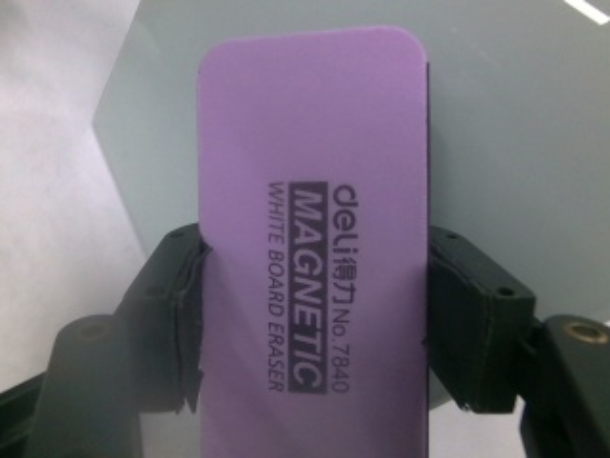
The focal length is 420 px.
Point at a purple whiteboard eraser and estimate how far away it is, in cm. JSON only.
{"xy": [313, 98], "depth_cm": 8.7}
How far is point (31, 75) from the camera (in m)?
0.259
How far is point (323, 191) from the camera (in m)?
0.086
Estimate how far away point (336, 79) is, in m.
0.085
